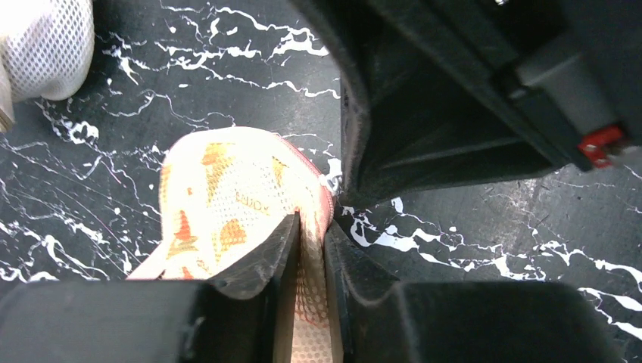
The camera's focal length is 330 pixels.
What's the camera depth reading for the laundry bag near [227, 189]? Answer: 175 millimeters
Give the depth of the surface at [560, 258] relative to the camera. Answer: 214 millimeters
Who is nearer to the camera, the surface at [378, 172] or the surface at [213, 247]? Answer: the surface at [378, 172]
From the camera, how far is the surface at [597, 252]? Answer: 208 millimeters
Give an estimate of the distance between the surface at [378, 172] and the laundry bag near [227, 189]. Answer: 93 millimeters
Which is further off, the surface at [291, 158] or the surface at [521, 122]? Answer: the surface at [291, 158]
